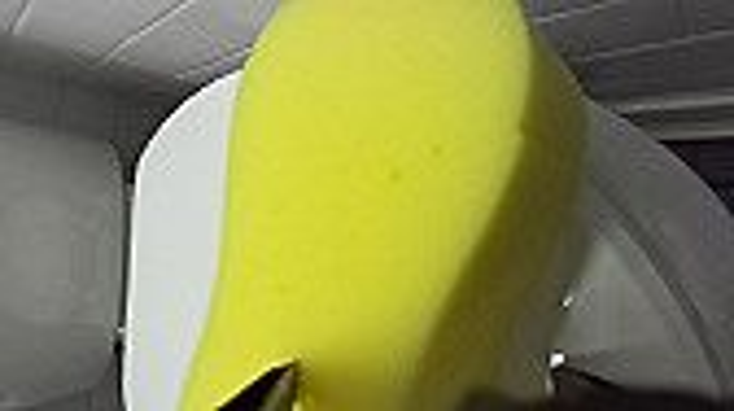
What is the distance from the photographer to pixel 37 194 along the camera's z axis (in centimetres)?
40.5

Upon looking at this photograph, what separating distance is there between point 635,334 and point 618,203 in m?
0.045

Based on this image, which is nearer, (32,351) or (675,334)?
(675,334)

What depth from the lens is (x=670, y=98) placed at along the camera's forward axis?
14.71 inches

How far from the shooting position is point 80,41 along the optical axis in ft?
1.255

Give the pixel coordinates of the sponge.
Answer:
(395,207)

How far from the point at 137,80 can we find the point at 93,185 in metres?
0.152

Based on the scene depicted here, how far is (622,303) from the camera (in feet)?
0.378

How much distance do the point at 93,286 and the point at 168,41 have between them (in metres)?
0.282

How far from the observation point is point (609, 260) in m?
0.118

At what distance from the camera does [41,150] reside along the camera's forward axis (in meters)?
0.431

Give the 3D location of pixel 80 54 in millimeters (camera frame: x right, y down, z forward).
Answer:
(-307, -172, 422)

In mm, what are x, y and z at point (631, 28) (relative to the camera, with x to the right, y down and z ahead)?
(187, -123, 257)

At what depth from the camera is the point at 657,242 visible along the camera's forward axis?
0.419ft

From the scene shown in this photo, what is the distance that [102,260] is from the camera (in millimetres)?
434

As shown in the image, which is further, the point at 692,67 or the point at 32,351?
the point at 32,351

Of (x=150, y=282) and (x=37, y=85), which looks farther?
(x=37, y=85)

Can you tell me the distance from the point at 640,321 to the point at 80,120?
704 millimetres
